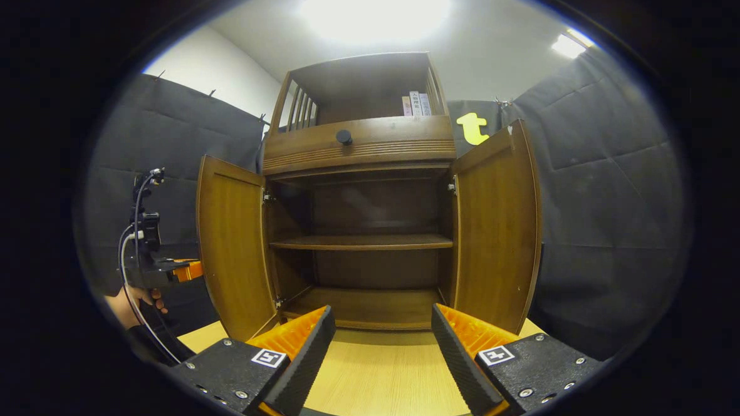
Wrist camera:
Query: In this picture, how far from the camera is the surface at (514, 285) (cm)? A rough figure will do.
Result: The camera is 21 centimetres from the surface at (514, 285).
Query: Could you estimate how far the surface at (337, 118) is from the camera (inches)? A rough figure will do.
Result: That's 36 inches.
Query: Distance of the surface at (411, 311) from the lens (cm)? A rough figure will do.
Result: Somewhere near 57 centimetres.
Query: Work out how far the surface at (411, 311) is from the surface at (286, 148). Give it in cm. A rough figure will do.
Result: It comes to 70 centimetres.
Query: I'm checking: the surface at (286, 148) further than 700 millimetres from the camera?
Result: No
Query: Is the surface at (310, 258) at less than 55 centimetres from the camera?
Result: No
